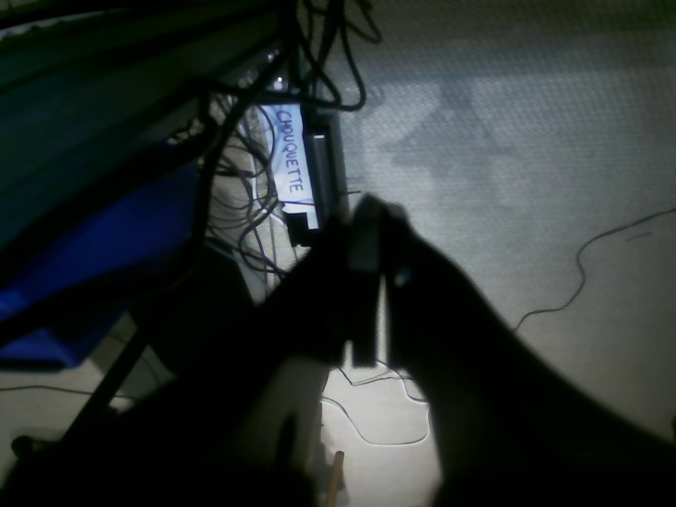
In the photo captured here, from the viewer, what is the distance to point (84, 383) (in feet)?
3.747

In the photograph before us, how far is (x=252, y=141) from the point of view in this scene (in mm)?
654

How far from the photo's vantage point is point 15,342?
135mm

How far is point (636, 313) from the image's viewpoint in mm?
847

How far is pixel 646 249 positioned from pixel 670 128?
0.852 ft

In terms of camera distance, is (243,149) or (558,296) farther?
(558,296)

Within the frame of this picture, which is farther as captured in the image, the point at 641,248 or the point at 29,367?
the point at 641,248

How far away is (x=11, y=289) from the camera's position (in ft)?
0.439

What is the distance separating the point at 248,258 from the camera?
801 millimetres

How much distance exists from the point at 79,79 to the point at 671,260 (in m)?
1.015

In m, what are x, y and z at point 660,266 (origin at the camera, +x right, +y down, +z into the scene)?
(0.696, 0.028, 0.770)

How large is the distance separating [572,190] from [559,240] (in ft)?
0.371

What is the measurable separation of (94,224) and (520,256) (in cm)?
79.4

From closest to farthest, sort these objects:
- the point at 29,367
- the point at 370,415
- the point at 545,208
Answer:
1. the point at 29,367
2. the point at 545,208
3. the point at 370,415

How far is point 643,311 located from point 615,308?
0.075 m

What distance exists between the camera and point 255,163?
682 millimetres

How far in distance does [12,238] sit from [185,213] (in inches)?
3.02

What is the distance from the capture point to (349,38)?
59.0 centimetres

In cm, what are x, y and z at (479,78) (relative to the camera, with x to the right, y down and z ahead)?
(22.8, -28.2, 60.2)

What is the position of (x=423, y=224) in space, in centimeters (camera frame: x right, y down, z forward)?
(17.3, -5.9, 76.5)

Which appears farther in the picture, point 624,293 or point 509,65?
point 624,293

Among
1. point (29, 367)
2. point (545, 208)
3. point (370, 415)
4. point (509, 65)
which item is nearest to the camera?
point (29, 367)

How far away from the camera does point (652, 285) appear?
80.0cm
